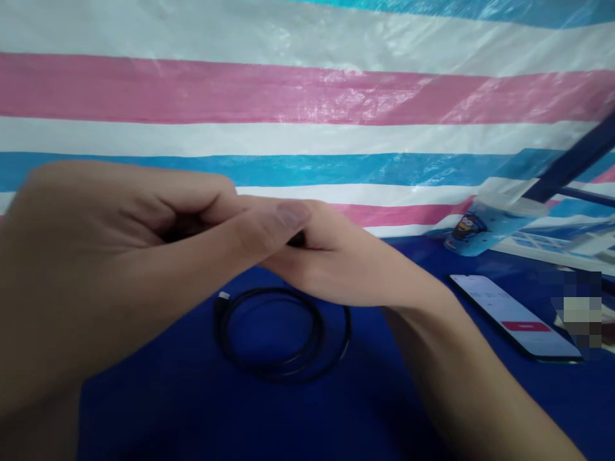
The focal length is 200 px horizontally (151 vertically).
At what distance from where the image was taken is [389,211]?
0.470 metres

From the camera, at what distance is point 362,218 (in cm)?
47.8

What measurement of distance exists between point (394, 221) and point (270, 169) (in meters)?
0.330

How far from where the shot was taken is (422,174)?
1.357ft

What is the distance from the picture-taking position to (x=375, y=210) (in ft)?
1.529

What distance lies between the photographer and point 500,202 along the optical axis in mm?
424

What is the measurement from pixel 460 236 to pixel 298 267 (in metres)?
0.502

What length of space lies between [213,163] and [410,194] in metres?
0.378

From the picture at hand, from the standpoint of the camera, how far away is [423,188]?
0.429 meters

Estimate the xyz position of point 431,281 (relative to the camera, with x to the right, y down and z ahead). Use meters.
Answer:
(0.064, 0.036, 0.119)

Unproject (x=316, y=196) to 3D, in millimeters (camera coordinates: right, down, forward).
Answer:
(17, -97, 438)

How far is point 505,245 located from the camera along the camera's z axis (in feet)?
1.694

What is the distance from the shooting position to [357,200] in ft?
1.467

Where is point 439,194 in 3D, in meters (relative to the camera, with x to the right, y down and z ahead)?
(0.257, -0.097, 0.449)

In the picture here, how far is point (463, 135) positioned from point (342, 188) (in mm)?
215

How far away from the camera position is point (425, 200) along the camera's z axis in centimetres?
45.6
